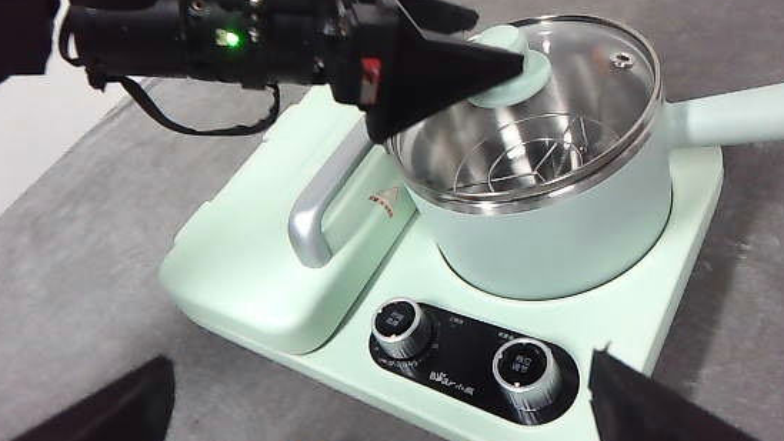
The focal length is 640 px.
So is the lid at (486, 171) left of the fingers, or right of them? Right, judging by the image.
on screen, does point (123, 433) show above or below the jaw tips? Point (123, 433) appears below the jaw tips in the camera image.
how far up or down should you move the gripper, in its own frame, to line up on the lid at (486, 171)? Move the gripper 4.2 centimetres down.
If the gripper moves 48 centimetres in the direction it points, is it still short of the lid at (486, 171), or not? No.
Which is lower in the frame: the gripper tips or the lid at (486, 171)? In the frame, the gripper tips appear lower than the lid at (486, 171).
